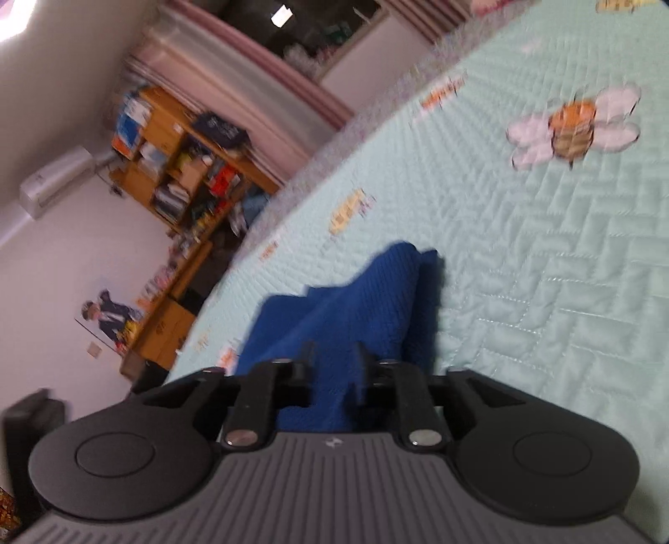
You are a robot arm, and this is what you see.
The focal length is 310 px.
How much distance separates the camera from the surface at (585, 194)?
Answer:
That's 14 cm.
How far does the camera sit from the wooden shelf near (180, 168)?
Answer:
Approximately 234 cm.
Tell me how far into the scene the surface at (445, 128) sits, measured from the camera.
Answer:
Somewhere near 40 cm.
Along the viewing direction, how far away is the surface at (88, 180)?
Answer:
Around 215 cm.
